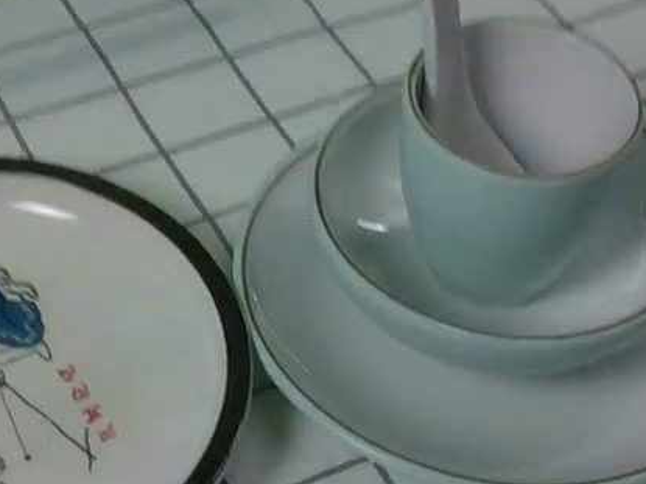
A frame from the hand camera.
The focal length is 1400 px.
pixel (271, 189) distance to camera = 49.9 centimeters
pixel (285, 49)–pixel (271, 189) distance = 10.8 centimeters
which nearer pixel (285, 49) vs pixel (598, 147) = Pixel (598, 147)
